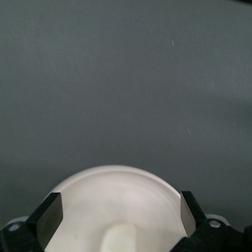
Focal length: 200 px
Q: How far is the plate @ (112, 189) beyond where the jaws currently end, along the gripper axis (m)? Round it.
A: 0.08 metres
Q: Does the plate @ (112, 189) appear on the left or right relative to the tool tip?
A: left
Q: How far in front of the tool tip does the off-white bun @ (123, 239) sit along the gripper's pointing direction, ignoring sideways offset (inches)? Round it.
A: 3 inches
